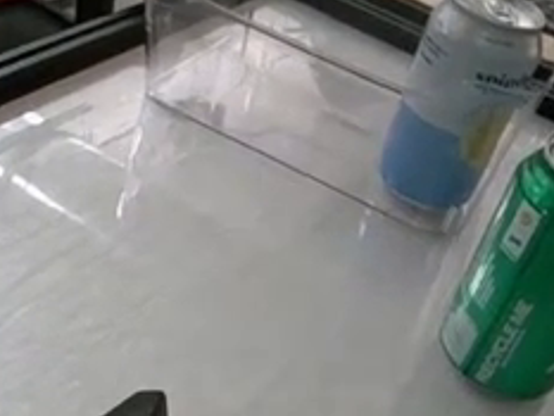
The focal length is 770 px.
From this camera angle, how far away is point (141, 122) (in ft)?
1.662

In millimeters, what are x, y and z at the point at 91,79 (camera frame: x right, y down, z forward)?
(-123, -84, 534)

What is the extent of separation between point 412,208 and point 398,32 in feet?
0.819

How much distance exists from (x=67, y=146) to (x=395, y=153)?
196mm

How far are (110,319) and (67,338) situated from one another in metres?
0.023

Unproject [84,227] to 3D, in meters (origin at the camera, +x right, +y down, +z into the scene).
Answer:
(-0.101, 0.011, 0.414)

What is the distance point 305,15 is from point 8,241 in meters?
0.385

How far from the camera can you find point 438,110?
43.8cm

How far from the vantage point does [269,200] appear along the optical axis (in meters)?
0.465

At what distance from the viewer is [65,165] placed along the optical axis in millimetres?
454

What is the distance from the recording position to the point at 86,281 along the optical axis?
1.252ft

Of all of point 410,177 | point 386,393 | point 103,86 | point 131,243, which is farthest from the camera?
point 103,86

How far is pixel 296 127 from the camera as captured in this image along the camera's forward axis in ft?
1.768

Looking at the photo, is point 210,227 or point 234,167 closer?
point 210,227

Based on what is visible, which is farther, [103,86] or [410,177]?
[103,86]

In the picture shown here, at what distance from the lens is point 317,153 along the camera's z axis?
1.692 feet

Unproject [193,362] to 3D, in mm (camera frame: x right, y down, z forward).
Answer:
(-38, 72, 353)

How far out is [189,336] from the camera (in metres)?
0.365

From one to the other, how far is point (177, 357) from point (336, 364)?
0.252ft

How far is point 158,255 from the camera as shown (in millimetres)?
408

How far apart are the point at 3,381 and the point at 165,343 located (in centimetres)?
7.3

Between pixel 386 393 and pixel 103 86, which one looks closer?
pixel 386 393

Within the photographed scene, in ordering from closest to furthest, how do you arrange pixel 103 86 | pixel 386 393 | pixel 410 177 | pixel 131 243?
pixel 386 393 < pixel 131 243 < pixel 410 177 < pixel 103 86
